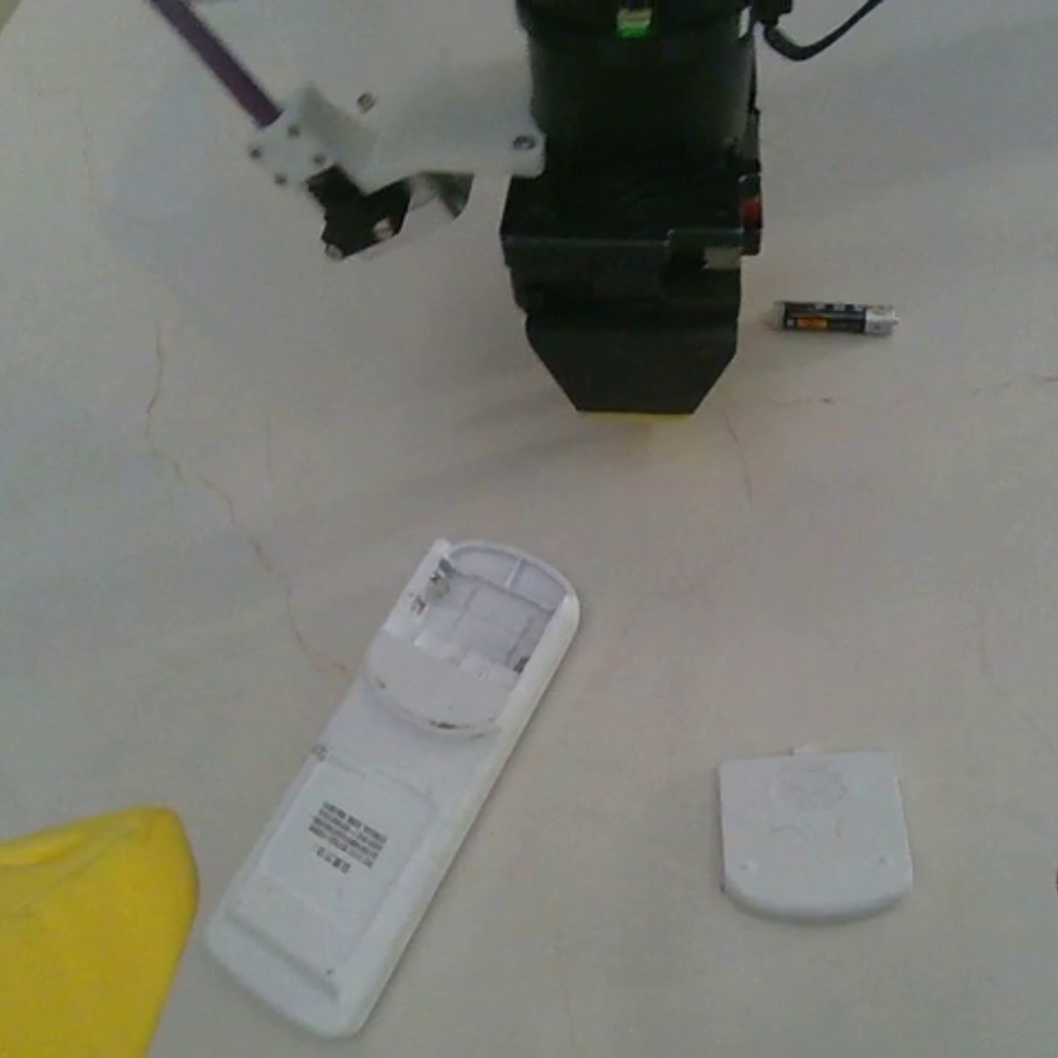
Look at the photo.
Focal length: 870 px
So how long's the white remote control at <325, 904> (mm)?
147 mm

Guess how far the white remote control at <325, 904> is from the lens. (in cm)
24.1 cm

